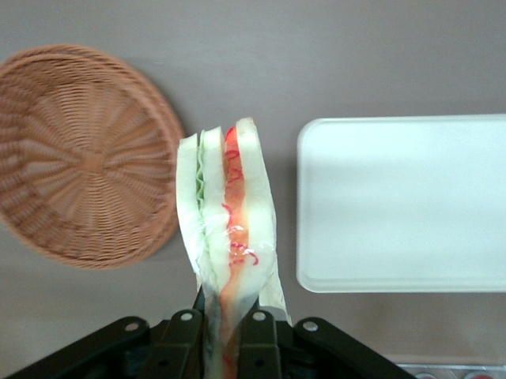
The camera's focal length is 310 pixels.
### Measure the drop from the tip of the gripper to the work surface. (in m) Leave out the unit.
0.291

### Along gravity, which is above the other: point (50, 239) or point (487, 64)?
point (50, 239)

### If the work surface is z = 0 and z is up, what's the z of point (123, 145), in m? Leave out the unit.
0.016

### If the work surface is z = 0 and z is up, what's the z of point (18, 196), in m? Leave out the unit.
0.029

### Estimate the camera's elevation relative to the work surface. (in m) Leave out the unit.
0.434

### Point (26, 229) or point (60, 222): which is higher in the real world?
point (26, 229)

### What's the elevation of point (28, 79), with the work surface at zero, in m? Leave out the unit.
0.037

